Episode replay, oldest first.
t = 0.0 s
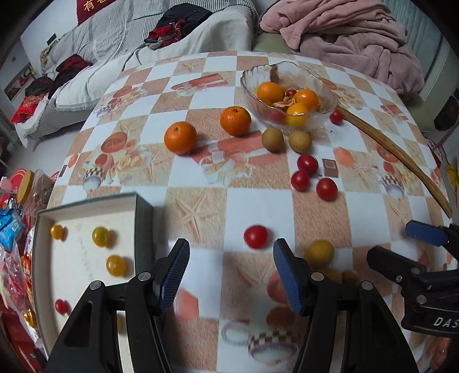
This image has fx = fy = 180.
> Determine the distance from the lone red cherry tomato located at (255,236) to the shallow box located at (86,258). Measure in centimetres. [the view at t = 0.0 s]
19.4
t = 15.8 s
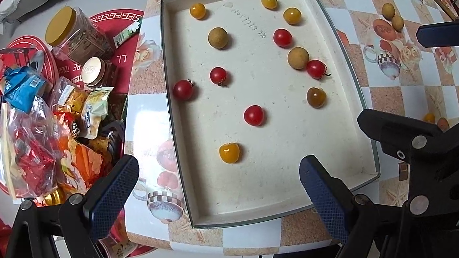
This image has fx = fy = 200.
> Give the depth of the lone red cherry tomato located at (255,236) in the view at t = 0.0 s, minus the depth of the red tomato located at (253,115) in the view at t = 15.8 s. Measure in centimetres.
-6.4
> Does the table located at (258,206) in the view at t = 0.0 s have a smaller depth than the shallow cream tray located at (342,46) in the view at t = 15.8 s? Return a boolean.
true
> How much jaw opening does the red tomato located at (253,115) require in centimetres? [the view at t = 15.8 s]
2.4
